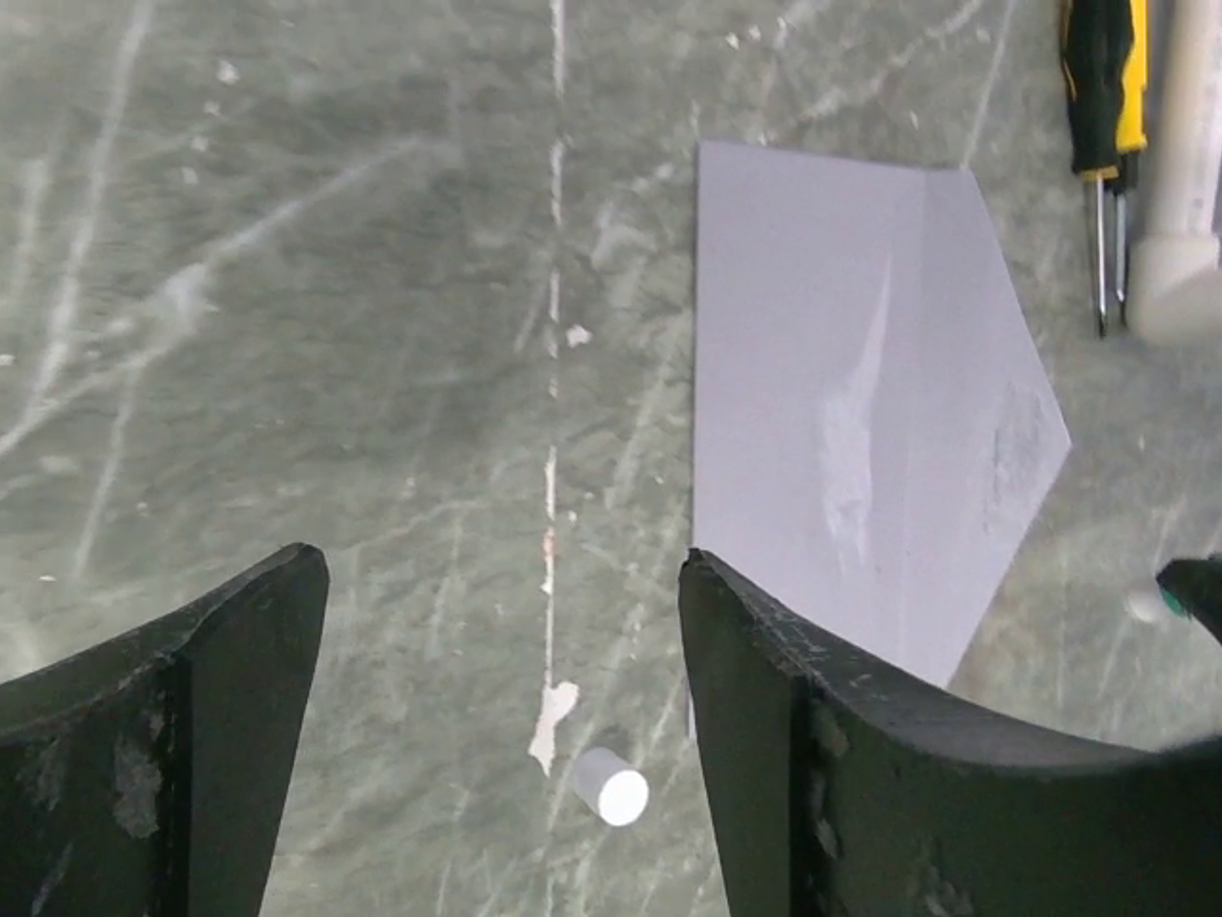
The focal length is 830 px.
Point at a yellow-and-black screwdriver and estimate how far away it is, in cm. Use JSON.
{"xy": [1095, 115], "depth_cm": 36.1}
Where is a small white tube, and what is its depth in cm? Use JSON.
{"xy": [611, 788], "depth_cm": 27.8}
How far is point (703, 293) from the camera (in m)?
0.295
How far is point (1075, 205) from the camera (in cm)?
38.0
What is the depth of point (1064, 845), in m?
0.047
